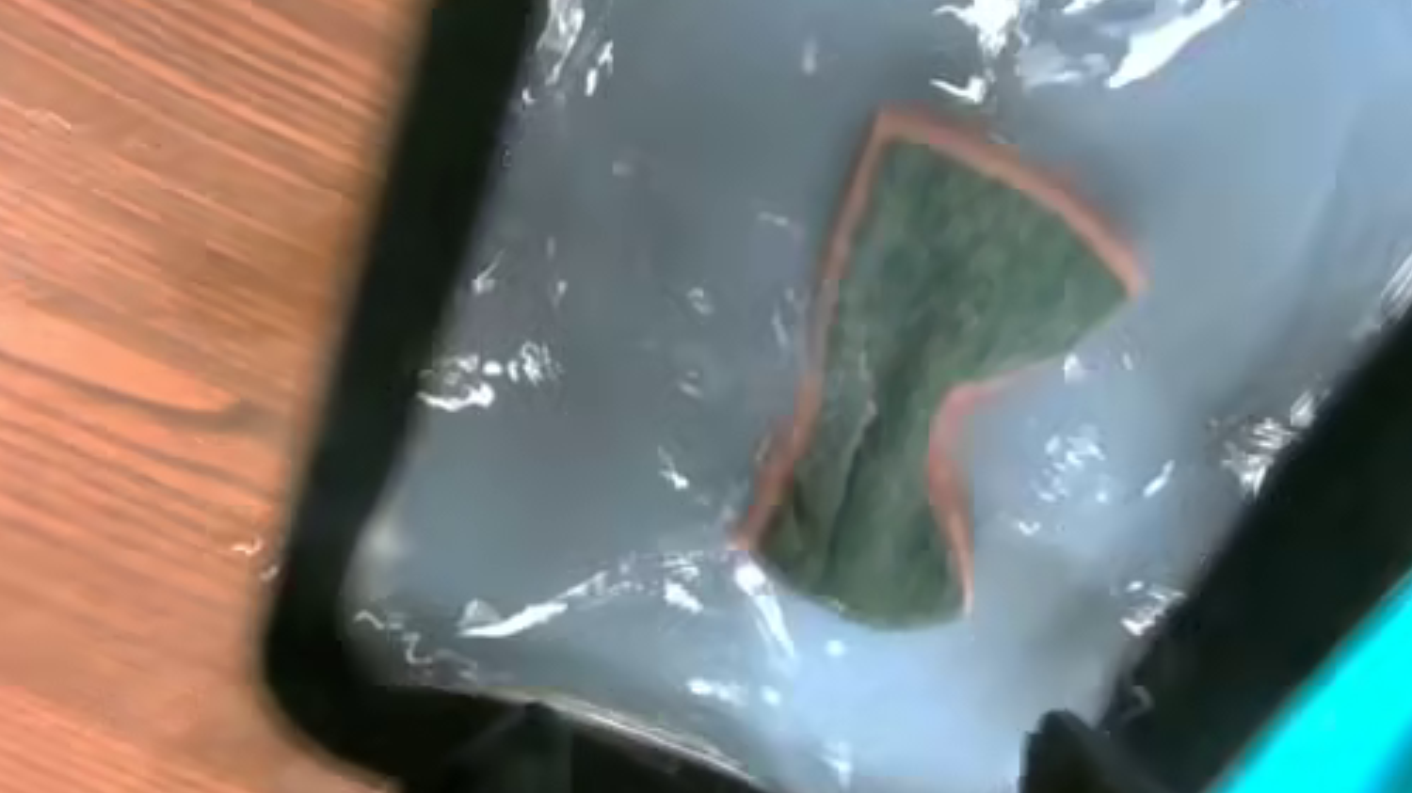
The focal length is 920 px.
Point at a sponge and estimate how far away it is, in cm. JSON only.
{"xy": [978, 269], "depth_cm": 17.5}
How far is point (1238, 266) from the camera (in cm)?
17.1
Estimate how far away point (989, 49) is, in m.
0.161
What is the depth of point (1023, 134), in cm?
16.5
